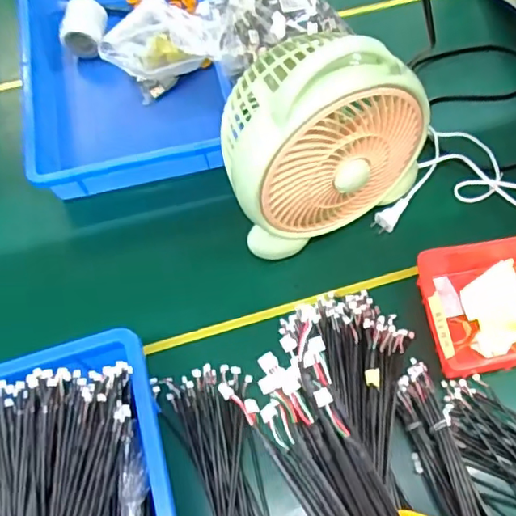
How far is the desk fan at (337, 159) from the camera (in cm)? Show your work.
Opposite edges: (297, 35), (297, 253)
True size ≈ 22.4 cm
Size in the image = 253 - 35 = 218 px
Focal length ≈ 550 px
Distance from the camera = focal length * true size / size in the image = 550 * 22.4 / 218 = 56.5 cm
